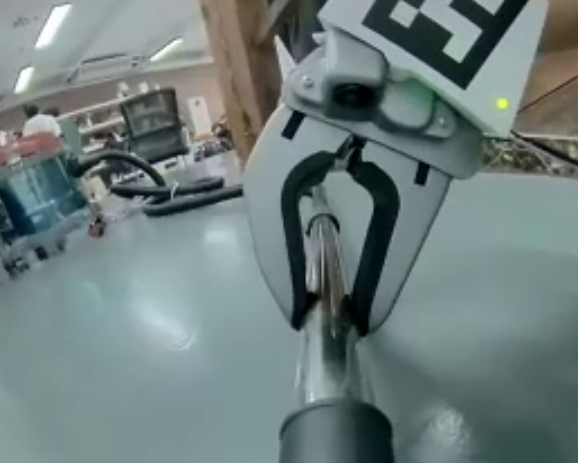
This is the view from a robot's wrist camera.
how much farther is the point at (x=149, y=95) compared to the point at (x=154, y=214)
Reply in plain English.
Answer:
70.8 inches.
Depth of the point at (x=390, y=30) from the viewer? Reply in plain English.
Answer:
Looks like 5.6 inches.
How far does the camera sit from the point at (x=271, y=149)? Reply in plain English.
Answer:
That's 7.2 inches.
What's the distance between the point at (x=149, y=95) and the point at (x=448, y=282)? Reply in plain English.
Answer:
Just about 129.0 inches.
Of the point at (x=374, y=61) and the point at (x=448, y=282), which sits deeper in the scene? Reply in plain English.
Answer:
The point at (x=448, y=282) is further away.
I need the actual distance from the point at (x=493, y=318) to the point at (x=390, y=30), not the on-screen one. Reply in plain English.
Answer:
My estimate is 11.2 inches.
